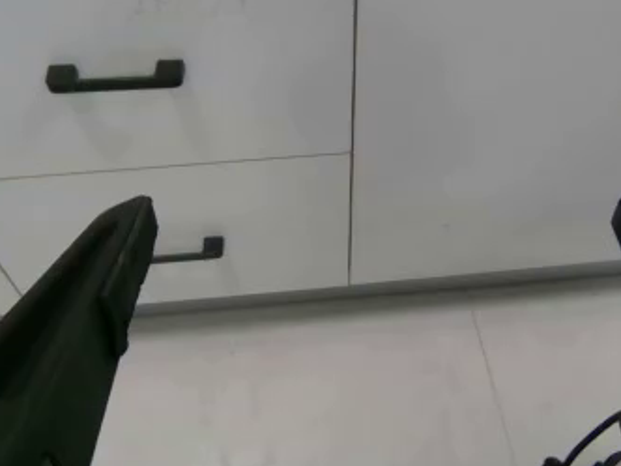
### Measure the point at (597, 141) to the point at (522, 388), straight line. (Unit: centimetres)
roughly 32.8 cm

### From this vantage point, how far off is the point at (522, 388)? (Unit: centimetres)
It's 74.7 cm away.

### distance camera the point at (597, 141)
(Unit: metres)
Close to 0.582 m.

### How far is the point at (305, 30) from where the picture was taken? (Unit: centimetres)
47.6 cm from the camera.

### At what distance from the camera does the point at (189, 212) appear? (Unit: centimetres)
It's roughly 62.0 cm from the lens.

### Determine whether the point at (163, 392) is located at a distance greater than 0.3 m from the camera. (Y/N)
Y.

